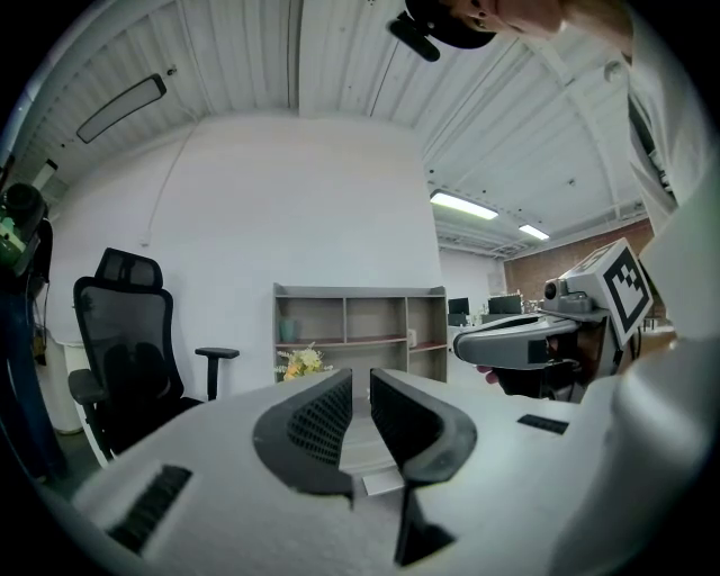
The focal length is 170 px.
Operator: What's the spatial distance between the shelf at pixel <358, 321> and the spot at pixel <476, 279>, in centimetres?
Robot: 520.3
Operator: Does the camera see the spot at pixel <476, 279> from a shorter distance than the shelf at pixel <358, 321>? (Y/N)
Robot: N
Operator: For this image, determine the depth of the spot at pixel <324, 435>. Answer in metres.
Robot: 0.074
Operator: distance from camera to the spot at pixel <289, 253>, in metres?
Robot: 0.851
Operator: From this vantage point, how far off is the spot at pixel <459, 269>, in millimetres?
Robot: 4518
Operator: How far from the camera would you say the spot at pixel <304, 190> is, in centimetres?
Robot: 91.5
